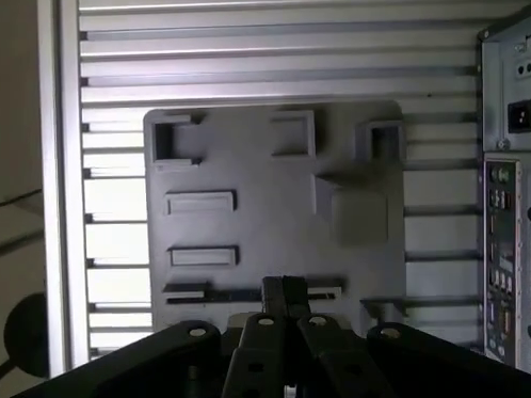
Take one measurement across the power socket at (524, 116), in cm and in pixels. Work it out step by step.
Physical span ≈ 2.4 cm
Edges: (524, 100), (524, 132)
Span in the image = 132 - 100 = 32 px
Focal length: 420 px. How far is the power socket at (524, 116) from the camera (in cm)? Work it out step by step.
Depth = focal length · physical span / span in the image = 420 · 2.4 / 32 = 31.5 cm
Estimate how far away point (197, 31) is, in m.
0.361
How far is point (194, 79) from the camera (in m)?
0.362
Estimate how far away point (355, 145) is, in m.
0.348
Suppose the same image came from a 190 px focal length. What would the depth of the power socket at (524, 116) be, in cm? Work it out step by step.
Depth = focal length · physical span / span in the image = 190 · 2.4 / 32 = 14.2 cm
